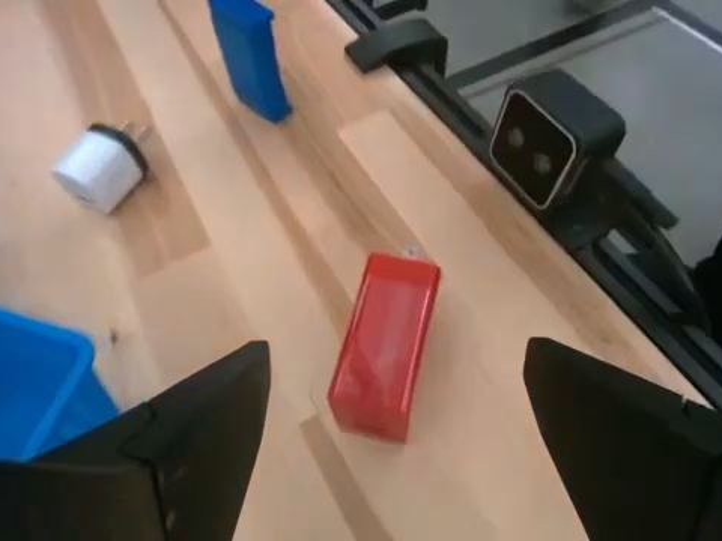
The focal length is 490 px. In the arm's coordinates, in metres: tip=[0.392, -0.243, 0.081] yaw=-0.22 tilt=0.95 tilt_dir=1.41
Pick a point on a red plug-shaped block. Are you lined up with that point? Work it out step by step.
Red plug-shaped block: at (378, 365)
Going straight down, the gripper lands at: (407, 436)
Error right in the picture: about -0.008 m
Error up in the picture: about 0.019 m
Picture right, in the arm's axes = (cos(yaw), sin(yaw)) = (cos(-0.22), sin(-0.22)) = (0.976, -0.218)
Picture up, in the arm's axes = (-sin(yaw), cos(yaw)) = (0.218, 0.976)
Move = error right * picture right + error up * picture up = -0.008 * (0.976, -0.218) + 0.019 * (0.218, 0.976) = (-0.004, 0.020) m
Target = tip + move = (0.392, -0.243) + (-0.004, 0.020) = (0.388, -0.223) m
Distance to move = sqrt((-0.004)^2 + 0.020^2) = 0.02040 m
Lined up (within 0.02 m)? 0.02040 >= 0.02, so no
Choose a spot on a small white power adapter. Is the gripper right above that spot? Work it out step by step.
Small white power adapter: at (101, 170)
Going straight down, the gripper lands at: (407, 436)
Error right in the picture: about -0.142 m
Error up in the picture: about 0.130 m
Picture right, in the arm's axes = (cos(yaw), sin(yaw)) = (cos(-0.22), sin(-0.22)) = (0.976, -0.218)
Picture up, in the arm's axes = (-sin(yaw), cos(yaw)) = (0.218, 0.976)
Move = error right * picture right + error up * picture up = -0.142 * (0.976, -0.218) + 0.130 * (0.218, 0.976) = (-0.110, 0.158) m
Target = tip + move = (0.392, -0.243) + (-0.110, 0.158) = (0.282, -0.085) m
Distance to move = sqrt((-0.110)^2 + 0.158^2) = 0.193 m
Lined up (within 0.02 m)? 0.193 >= 0.02, so no
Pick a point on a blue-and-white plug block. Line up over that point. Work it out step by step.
Blue-and-white plug block: at (247, 59)
Going straight down, the gripper lands at: (407, 436)
Error right in the picture: about -0.072 m
Error up in the picture: about 0.187 m
Picture right, in the arm's axes = (cos(yaw), sin(yaw)) = (cos(-0.22), sin(-0.22)) = (0.976, -0.218)
Picture up, in the arm's axes = (-sin(yaw), cos(yaw)) = (0.218, 0.976)
Move = error right * picture right + error up * picture up = -0.072 * (0.976, -0.218) + 0.187 * (0.218, 0.976) = (-0.030, 0.198) m
Target = tip + move = (0.392, -0.243) + (-0.030, 0.198) = (0.362, -0.045) m
Distance to move = sqrt((-0.030)^2 + 0.198^2) = 0.200 m
Lined up before moving (within 0.02 m)? 0.200 >= 0.02, so no
